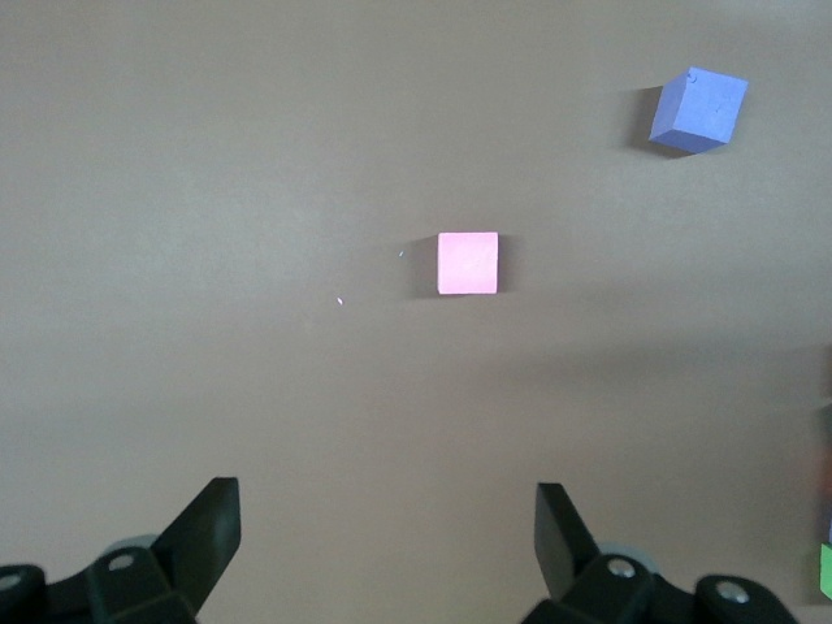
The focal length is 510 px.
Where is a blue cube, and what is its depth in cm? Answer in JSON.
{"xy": [700, 103], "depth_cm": 49.8}
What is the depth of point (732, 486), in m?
0.611
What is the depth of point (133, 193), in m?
0.572
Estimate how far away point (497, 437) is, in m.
0.605
